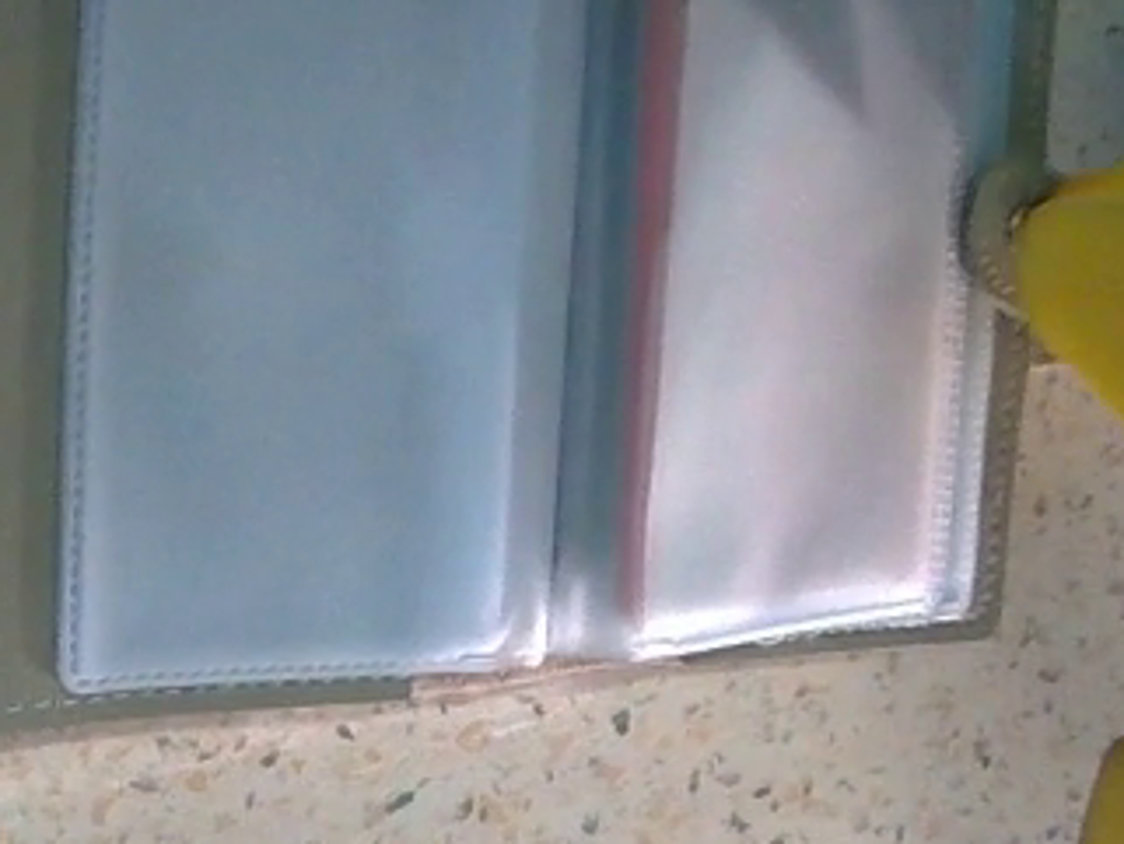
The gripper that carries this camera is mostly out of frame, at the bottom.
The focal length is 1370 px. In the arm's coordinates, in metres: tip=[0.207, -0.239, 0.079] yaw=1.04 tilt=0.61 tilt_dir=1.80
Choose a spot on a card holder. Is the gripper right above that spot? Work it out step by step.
Card holder: at (442, 281)
Going straight down, the gripper lands at: (145, 579)
Error right in the picture ≈ 0.035 m
Error up in the picture ≈ 0.032 m
Picture right, in the arm's axes = (cos(yaw), sin(yaw)) = (cos(1.04), sin(1.04)) = (0.506, 0.862)
Picture up, in the arm's axes = (-sin(yaw), cos(yaw)) = (-0.862, 0.506)
Move = error right · picture right + error up · picture up = 0.035 · (0.506, 0.862) + 0.032 · (-0.862, 0.506) = (-0.010, 0.046) m
Target = tip + move = (0.207, -0.239) + (-0.010, 0.046) = (0.197, -0.193) m
Distance to move = √((-0.010)² + 0.046²) = 0.047 m
Lined up (within 0.02 m)? 0.047 ≥ 0.02, so no
